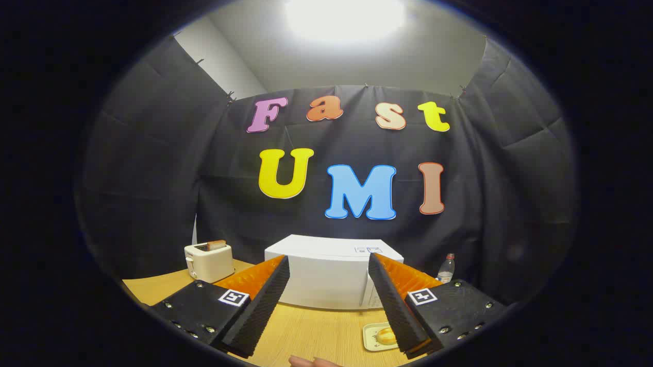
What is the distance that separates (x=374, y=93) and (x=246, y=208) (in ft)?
3.792

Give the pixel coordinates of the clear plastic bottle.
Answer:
(447, 268)

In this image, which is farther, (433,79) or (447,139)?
(433,79)

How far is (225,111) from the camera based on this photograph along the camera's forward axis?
1066 millimetres

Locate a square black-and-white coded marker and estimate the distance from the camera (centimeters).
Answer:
(234,296), 6.0 centimeters

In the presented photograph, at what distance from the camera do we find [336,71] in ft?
6.005

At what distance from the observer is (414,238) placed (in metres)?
0.697

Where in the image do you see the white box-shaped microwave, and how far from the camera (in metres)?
(325, 278), 0.394 metres

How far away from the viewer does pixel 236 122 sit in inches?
40.11

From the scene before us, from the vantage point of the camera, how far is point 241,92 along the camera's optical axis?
66.61 inches

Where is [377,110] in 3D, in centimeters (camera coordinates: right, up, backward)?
(30.7, 51.2, -91.1)

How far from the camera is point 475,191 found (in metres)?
0.673

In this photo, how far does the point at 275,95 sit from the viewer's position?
106.1 cm

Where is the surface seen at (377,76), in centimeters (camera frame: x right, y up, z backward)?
(67.9, 169.2, -178.3)

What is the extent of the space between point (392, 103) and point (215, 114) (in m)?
1.263

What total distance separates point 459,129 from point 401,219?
0.784m

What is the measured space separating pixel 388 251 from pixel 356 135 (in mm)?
691

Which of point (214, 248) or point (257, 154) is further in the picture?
point (257, 154)

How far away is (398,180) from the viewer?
78.2 cm

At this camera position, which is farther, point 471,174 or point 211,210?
point 211,210
